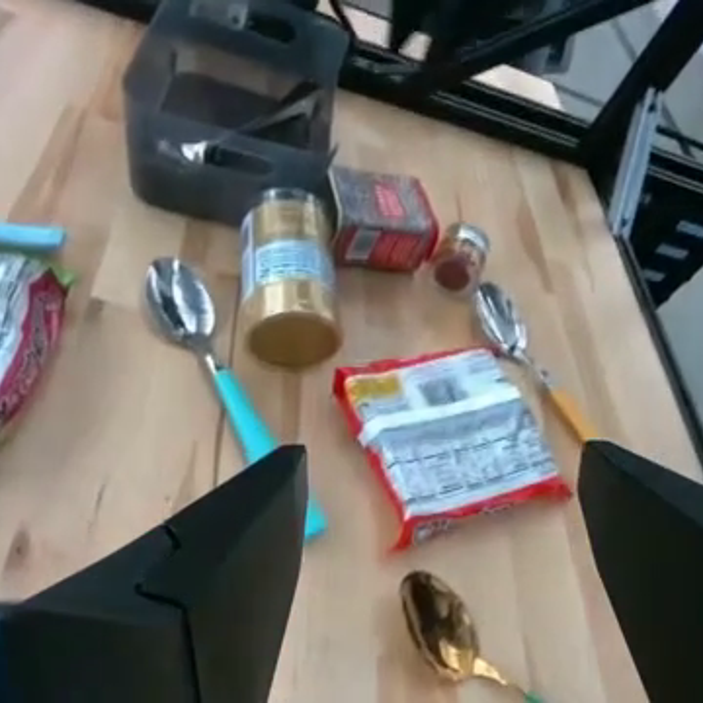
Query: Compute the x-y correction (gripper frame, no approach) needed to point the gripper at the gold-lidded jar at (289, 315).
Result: Left 6.7 cm; down 4.5 cm
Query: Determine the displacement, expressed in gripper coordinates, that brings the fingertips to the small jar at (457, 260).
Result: Right 4.1 cm; down 4.0 cm; forward 38.2 cm
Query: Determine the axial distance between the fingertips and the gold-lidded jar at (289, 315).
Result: 24.8 cm
